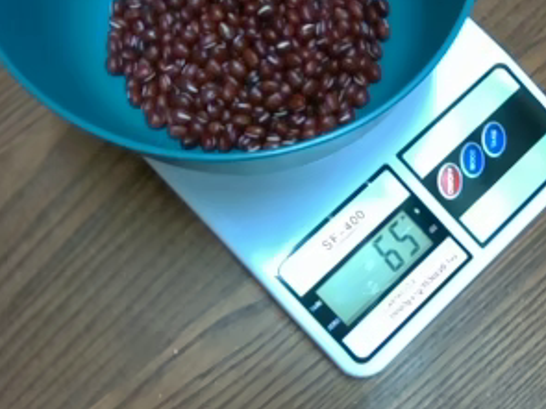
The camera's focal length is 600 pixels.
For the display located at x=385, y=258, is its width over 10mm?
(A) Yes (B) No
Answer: A
